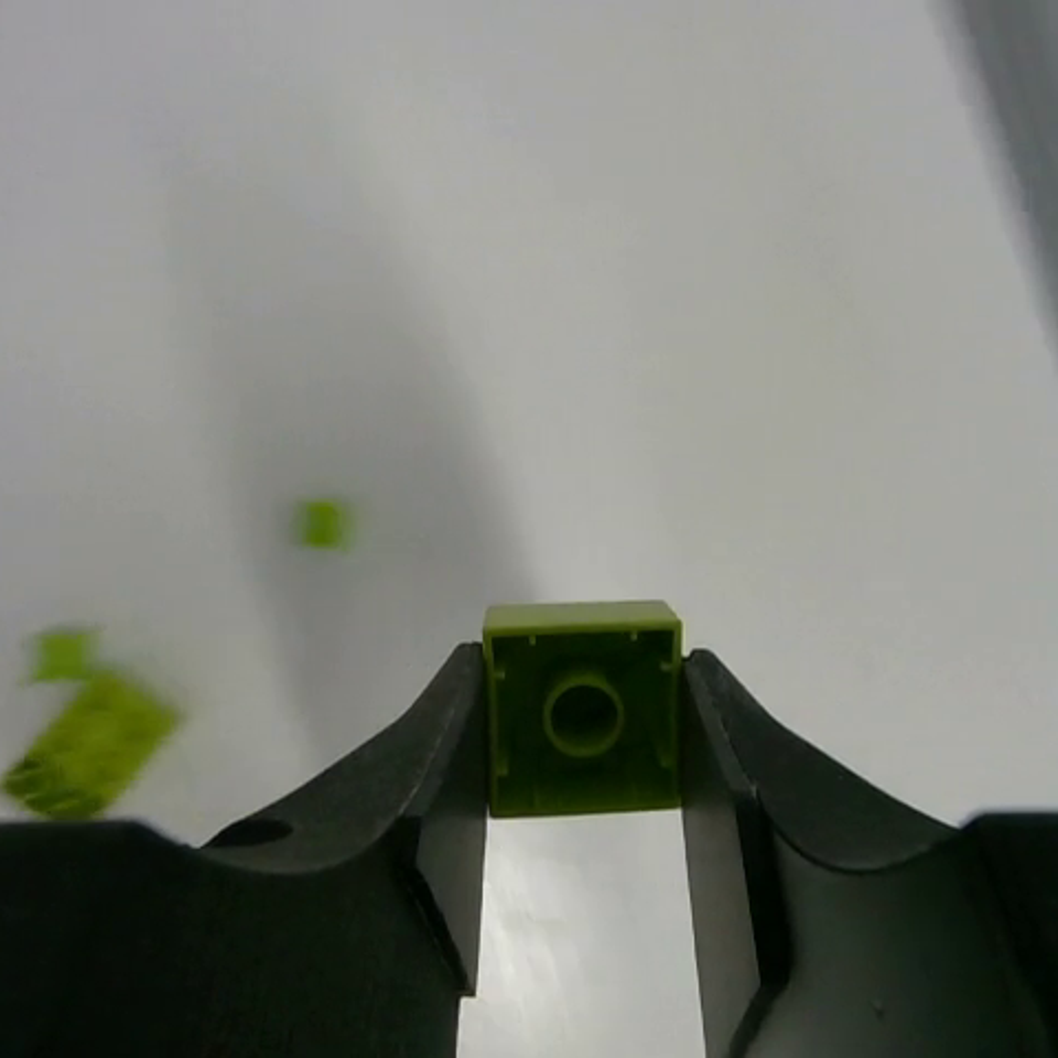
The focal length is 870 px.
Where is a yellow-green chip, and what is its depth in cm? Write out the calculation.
Pixel: (95, 748)
Opposite edges: (54, 721), (127, 785)
Size in pixels = √((127 - 54)² + (785 - 721)²) = 97 px
Real size ≈ 3.1 cm
Depth = focal length · real size / size in pixels = 870 · 3.1 / 97 = 27.8 cm
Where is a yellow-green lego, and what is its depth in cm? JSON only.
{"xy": [580, 673], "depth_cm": 12.8}
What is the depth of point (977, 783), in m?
0.364
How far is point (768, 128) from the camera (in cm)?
36.8
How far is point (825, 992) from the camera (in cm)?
6.0
